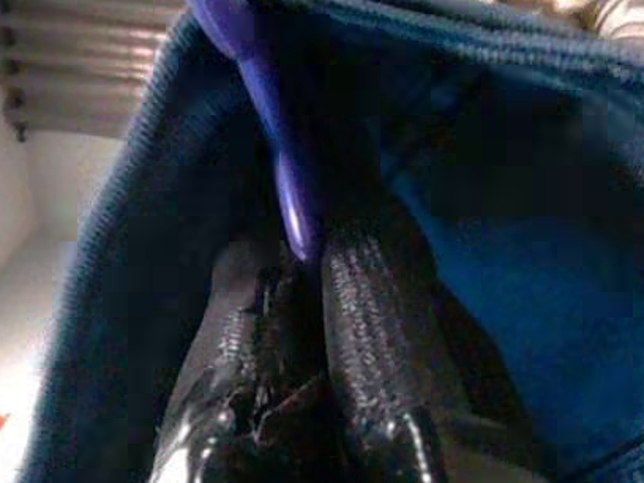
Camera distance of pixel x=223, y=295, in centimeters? ~7.1 centimeters
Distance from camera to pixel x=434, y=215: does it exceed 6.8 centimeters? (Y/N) Y
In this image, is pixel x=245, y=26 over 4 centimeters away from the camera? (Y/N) Y
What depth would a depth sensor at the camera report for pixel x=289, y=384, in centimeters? ~6.3 centimeters
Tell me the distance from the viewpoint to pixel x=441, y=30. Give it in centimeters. ~7.6 centimeters
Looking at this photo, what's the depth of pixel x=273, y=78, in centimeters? ~7.3 centimeters
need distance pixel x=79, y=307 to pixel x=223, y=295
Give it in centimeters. ~2.1 centimeters
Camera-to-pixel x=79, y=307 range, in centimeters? ~7.9 centimeters
